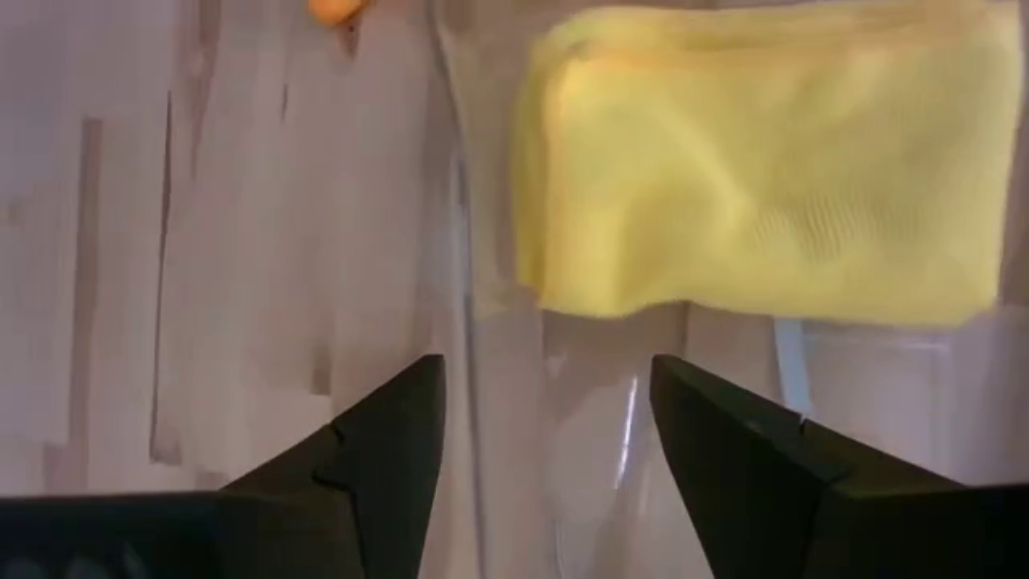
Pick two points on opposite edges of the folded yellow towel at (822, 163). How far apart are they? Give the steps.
True size: about 14.4 cm
Edge pixels: (510, 163), (1012, 163)
Apparent size = 1012 - 510 = 502 px
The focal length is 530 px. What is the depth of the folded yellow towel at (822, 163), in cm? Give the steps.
Distance = focal length * true size / apparent size = 530 * 14.4 / 502 = 15.2 cm
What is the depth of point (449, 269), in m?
0.216
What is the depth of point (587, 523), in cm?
21.4
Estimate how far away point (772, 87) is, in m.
0.147
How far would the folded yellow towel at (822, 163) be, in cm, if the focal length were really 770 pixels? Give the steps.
Distance = focal length * true size / apparent size = 770 * 14.4 / 502 = 22.1 cm
